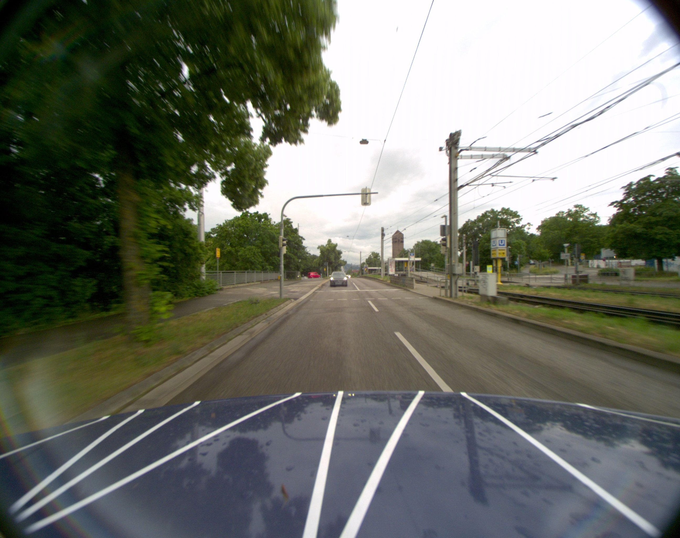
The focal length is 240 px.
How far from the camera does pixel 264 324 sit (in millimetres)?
7341

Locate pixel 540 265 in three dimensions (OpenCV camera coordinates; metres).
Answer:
(44.02, -1.33, 52.67)

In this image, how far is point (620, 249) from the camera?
2953cm

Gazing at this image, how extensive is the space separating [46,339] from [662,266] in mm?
49743

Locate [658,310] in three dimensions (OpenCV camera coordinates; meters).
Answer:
(11.40, 1.40, 8.59)

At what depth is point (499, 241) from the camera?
63.4 ft

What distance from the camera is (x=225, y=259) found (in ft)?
114

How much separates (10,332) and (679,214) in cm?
4794

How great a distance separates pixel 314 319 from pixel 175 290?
8111 millimetres

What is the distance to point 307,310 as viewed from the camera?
1012 cm

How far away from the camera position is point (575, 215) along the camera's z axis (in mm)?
77281

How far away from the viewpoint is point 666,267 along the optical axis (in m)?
26.8

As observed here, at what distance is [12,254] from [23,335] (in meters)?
2.10

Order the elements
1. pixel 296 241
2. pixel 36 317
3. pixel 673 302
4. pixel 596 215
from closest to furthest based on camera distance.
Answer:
pixel 36 317
pixel 673 302
pixel 296 241
pixel 596 215

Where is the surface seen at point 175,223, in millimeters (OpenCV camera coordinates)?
(-6591, -1904, 9474)

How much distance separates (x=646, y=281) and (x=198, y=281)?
37.3 meters

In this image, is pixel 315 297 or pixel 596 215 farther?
pixel 596 215

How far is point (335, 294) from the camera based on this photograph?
15.9m

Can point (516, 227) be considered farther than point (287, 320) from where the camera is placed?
Yes

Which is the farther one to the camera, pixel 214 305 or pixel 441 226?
pixel 441 226

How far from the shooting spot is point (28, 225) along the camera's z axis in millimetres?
5930

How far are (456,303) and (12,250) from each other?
13.6 meters

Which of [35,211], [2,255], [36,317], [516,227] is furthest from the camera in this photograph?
[516,227]
